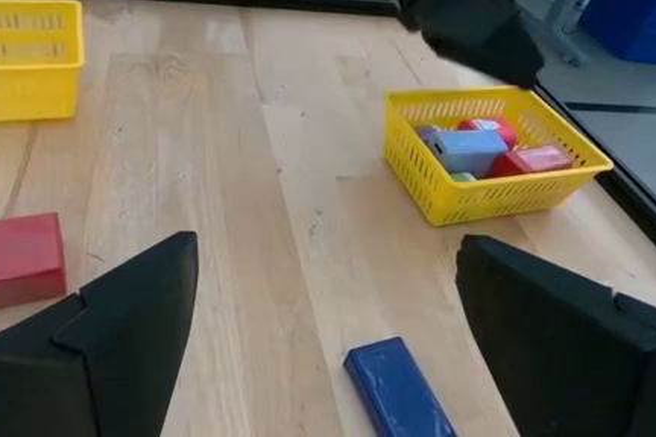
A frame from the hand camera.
| sideways move to the blue block at (398,398) | right: 2 in |
| sideways move to the red plug-like block at (6,272) | left: 6 in |
| the red plug-like block at (6,272) up/down offset (gripper frame) | down: 4 in |
| approach-axis distance from the fingertips to the red plug-like block at (6,272) | 5 in |
